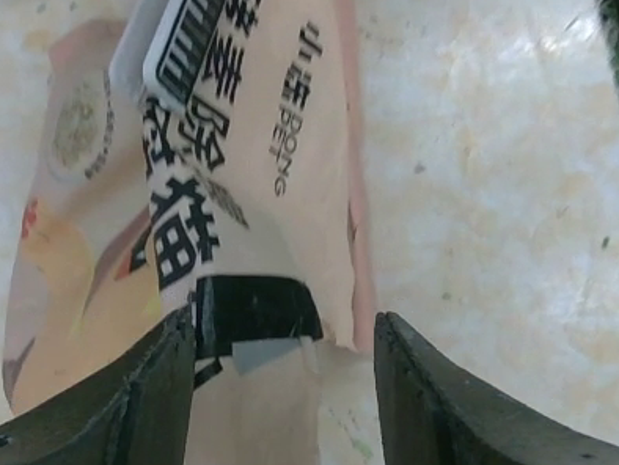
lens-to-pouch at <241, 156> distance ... 20 cm.
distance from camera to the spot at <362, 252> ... 28 cm.
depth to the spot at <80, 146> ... 25 cm.
